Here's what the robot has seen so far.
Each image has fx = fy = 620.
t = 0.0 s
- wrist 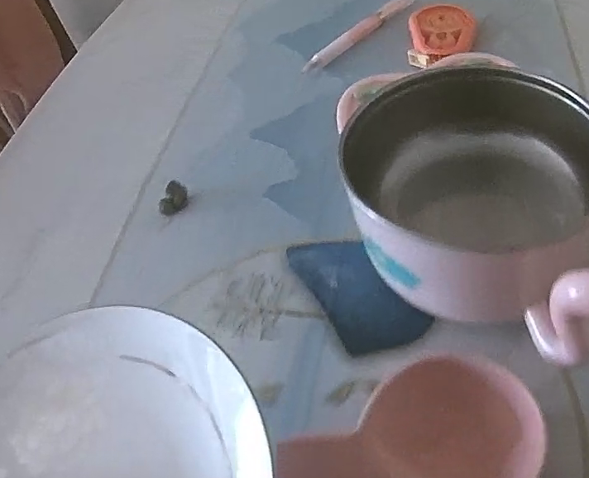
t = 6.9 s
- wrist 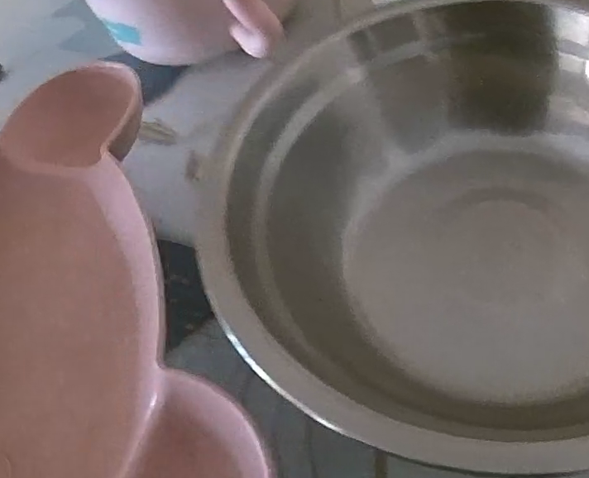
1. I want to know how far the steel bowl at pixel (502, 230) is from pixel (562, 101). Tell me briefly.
Approximately 6.3 centimetres.
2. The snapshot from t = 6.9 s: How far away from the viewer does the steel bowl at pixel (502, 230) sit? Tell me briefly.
It's about 22.7 centimetres away.
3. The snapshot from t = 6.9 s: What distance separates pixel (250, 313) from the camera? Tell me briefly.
It's about 16.8 centimetres away.
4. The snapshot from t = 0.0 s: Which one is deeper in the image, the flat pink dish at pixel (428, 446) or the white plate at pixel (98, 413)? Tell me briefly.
It would be the flat pink dish.
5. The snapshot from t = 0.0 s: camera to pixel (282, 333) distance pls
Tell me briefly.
Looks like 30.8 centimetres.
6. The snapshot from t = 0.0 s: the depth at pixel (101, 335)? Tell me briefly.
About 18.9 centimetres.
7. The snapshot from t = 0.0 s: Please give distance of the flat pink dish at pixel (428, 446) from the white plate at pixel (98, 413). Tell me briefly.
I'd say 12.7 centimetres.
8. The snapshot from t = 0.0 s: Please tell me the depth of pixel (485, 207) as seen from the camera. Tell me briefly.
Its depth is about 29.6 centimetres.
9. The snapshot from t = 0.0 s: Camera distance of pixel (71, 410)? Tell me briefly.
Roughly 18.2 centimetres.
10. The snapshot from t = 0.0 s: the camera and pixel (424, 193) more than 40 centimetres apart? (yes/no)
No
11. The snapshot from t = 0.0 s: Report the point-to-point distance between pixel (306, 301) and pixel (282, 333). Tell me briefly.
roughly 2.2 centimetres
